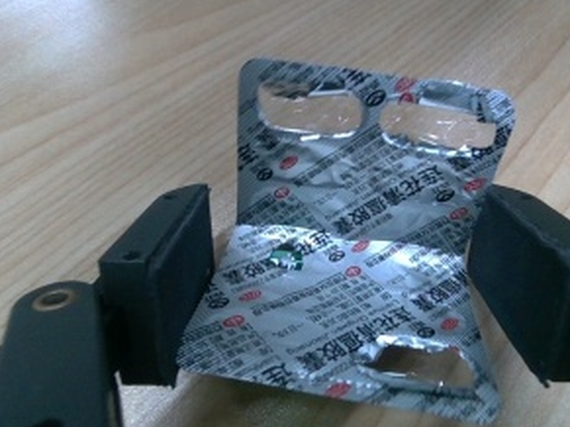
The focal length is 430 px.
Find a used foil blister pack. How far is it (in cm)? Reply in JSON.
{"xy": [333, 318], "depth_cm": 8.3}
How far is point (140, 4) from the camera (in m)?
0.14
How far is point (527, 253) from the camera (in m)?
0.07
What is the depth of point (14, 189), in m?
0.12
